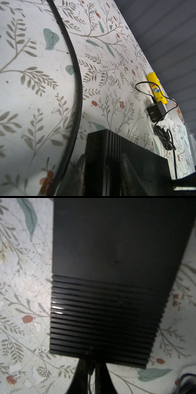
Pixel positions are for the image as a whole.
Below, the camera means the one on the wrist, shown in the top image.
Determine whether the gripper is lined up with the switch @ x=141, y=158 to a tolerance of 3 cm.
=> nope
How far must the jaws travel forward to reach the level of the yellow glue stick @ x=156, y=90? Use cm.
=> I'd say 24.2 cm.
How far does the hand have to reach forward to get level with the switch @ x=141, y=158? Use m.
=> Still 0.024 m.
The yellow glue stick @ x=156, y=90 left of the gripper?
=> nope
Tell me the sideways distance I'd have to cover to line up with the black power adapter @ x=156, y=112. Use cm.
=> Around 12.3 cm right.
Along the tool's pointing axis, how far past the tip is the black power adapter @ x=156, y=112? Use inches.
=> 5.7 in in the pointing direction.
